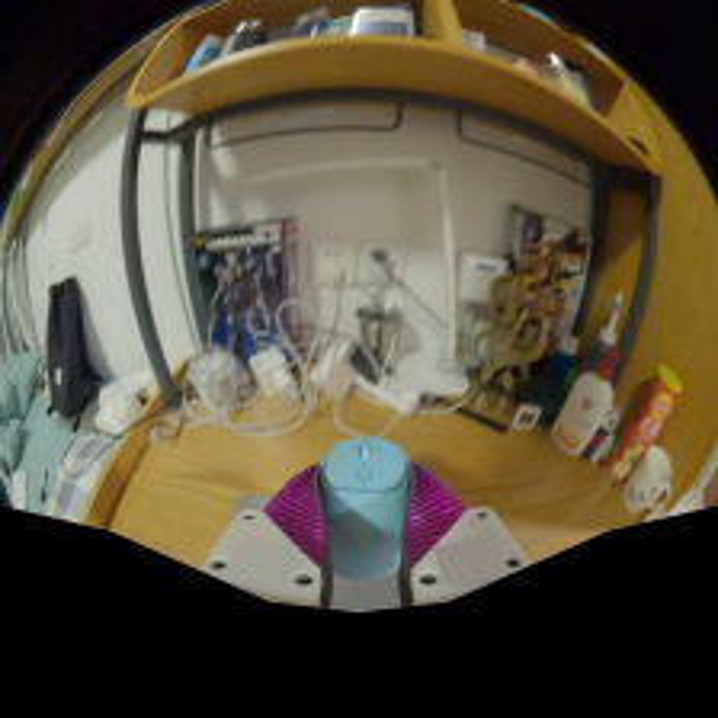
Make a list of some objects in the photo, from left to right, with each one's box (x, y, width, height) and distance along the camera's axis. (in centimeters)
clear plastic bag: [186, 346, 64, 67]; 43.5 cm
blue robot figure poster: [196, 221, 99, 141]; 46.0 cm
white power adapter: [250, 346, 48, 51]; 49.1 cm
white cable: [276, 279, 64, 83]; 58.4 cm
white power adapter: [311, 340, 48, 61]; 47.0 cm
white power strip: [356, 375, 64, 42]; 46.7 cm
white lotion bottle: [551, 346, 68, 109]; 32.2 cm

